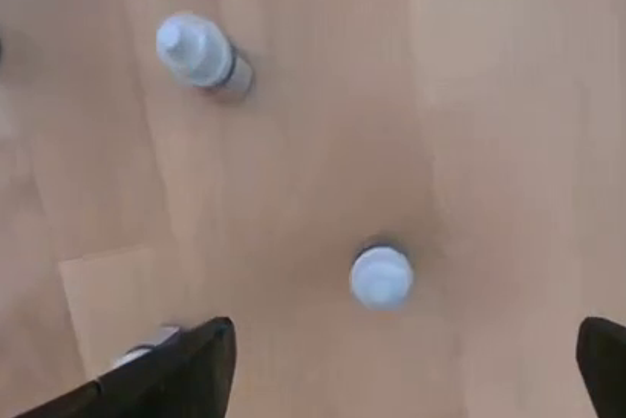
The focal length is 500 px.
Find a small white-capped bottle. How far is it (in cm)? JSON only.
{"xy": [380, 277], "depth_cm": 14.2}
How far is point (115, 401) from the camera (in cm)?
7.1
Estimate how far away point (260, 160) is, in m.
0.17
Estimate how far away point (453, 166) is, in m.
0.17
